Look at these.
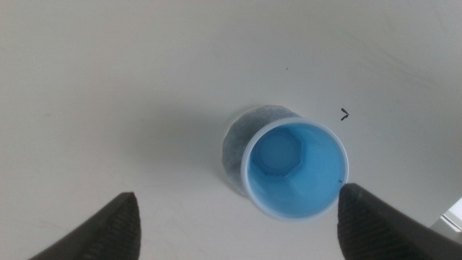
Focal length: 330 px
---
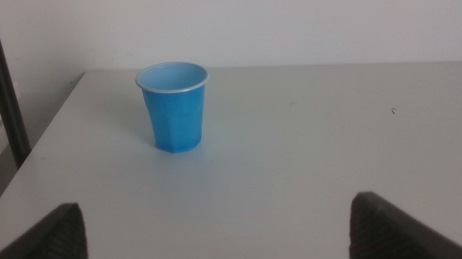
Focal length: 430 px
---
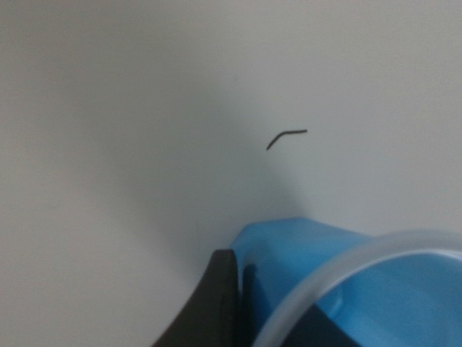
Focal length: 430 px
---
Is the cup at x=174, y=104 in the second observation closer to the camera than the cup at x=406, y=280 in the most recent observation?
no
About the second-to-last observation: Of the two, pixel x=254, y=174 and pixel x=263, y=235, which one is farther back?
pixel x=254, y=174
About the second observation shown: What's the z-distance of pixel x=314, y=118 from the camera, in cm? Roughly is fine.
50 centimetres
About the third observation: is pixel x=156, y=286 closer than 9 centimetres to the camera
no
